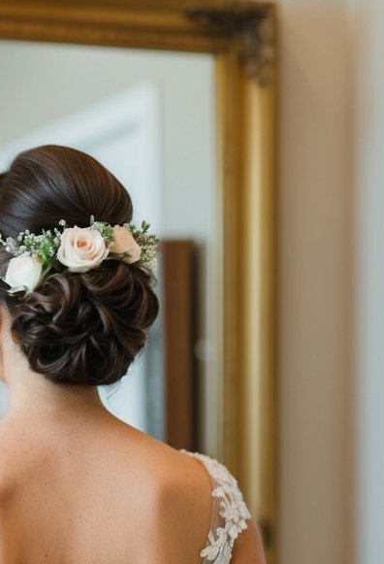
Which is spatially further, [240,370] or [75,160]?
[240,370]

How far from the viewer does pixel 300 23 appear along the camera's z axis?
115 inches

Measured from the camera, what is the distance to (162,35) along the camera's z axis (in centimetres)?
271

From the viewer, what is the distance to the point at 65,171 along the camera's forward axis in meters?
1.50

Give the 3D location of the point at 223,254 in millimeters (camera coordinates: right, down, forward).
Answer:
(67, -58, 2738)

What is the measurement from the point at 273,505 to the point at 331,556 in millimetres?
246

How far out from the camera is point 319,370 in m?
2.89

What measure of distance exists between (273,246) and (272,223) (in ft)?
0.16

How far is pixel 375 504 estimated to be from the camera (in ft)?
9.22

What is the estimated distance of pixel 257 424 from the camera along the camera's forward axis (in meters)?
2.74

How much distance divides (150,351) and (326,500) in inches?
22.7

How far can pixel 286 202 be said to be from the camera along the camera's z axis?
2.88m

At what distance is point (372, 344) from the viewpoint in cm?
284

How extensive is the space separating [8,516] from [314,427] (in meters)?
1.51

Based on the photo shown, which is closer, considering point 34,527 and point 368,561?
point 34,527

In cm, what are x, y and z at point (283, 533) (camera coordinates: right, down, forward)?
(21, 57, 284)

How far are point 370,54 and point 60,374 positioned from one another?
1.61 meters

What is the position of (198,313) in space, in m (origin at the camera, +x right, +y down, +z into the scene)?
(0.01, 0.07, 2.74)

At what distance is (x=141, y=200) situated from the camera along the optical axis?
267 centimetres

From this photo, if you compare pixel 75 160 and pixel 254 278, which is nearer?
pixel 75 160

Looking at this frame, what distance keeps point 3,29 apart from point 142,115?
13.4 inches
